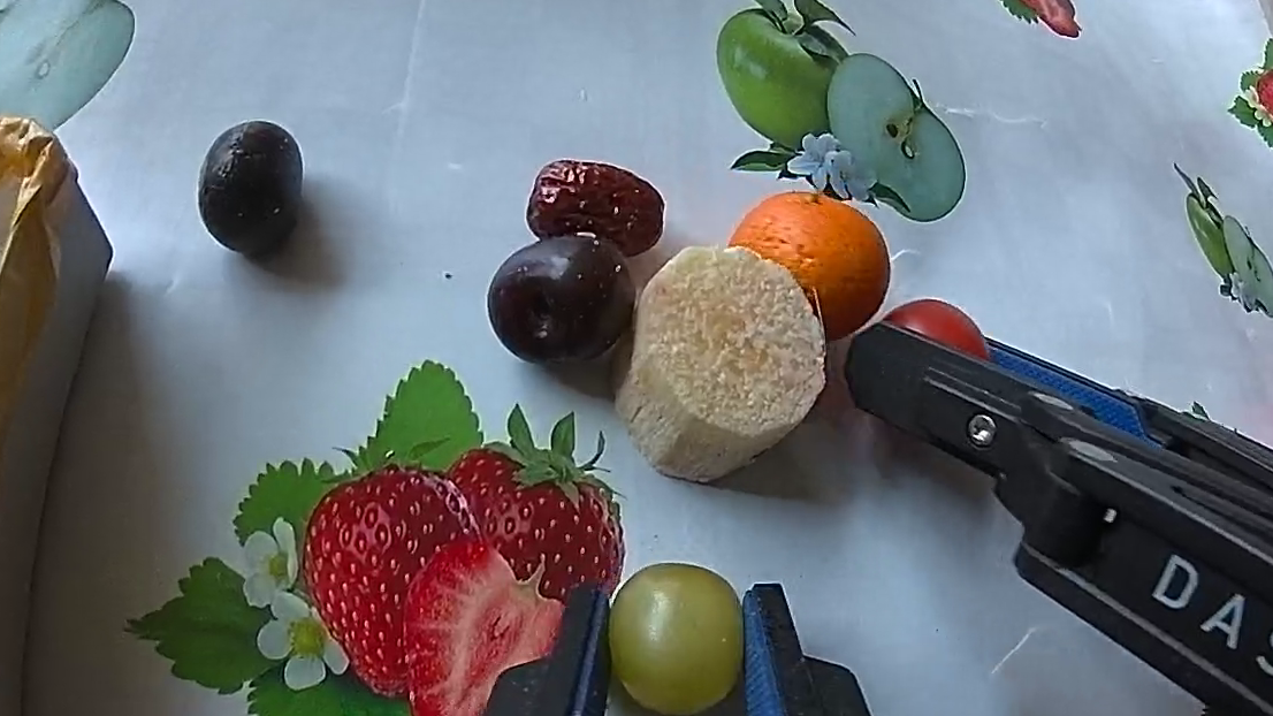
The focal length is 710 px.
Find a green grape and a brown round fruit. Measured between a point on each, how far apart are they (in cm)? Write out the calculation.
Green grape: at (672, 632), depth ≈ 11.2 cm
Brown round fruit: at (602, 200), depth ≈ 14.2 cm
Gap in the image plane ≈ 8.1 cm
Depth gap = 14.2 - 11.2 = 3.0 cm
Total distance = √(gap in the image plane² + depth gap²) = √(8.1² + 3.0²) = 8.6 cm
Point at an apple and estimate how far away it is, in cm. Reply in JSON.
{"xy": [883, 122], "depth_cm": 19.9}
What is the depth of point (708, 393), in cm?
12.4
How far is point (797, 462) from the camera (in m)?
0.15
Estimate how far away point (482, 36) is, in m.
0.16
